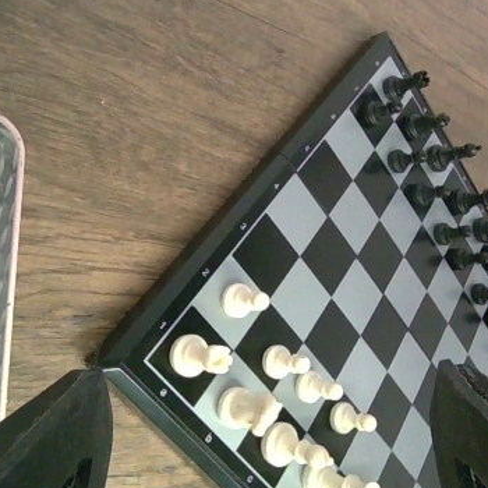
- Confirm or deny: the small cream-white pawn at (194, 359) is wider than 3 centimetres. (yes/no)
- no
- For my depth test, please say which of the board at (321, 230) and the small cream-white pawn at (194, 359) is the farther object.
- the board
